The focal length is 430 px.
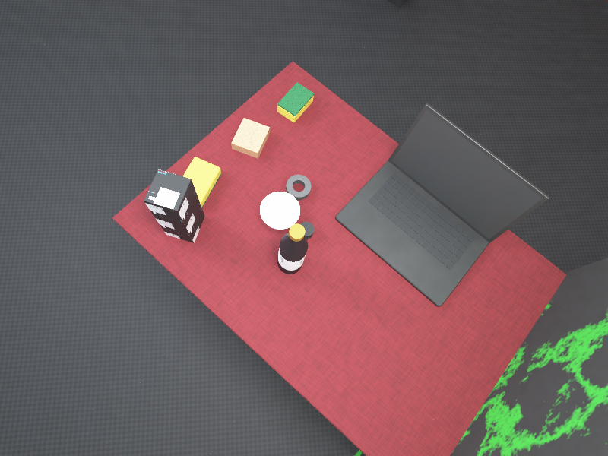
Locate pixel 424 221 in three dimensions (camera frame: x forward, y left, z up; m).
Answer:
(1.082, -0.304, 0.016)

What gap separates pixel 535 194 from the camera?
0.923 m

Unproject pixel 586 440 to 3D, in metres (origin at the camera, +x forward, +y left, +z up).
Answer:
(0.620, -0.408, -0.307)

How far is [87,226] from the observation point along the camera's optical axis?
5.758 feet

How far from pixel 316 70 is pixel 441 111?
64.5 cm

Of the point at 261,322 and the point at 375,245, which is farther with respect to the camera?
the point at 375,245

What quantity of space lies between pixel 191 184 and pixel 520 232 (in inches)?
63.14

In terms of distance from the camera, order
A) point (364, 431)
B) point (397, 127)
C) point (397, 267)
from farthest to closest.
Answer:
point (397, 127) → point (397, 267) → point (364, 431)

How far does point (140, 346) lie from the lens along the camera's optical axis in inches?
63.84

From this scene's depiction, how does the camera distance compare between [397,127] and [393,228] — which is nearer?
[393,228]

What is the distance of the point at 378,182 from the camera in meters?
1.106

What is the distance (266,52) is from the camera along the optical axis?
6.967ft

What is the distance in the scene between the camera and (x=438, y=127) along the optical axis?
3.200ft

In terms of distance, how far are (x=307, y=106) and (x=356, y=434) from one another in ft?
2.685

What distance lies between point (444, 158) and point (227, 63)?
4.682ft

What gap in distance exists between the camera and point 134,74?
201.2 centimetres

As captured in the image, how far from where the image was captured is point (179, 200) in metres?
0.832

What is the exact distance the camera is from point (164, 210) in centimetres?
84.7

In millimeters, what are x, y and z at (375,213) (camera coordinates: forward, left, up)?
(1077, -179, 35)

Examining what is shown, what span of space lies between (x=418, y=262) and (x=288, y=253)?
0.355 meters

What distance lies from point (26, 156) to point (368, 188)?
5.081 ft

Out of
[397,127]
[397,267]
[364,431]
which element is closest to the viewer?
[364,431]
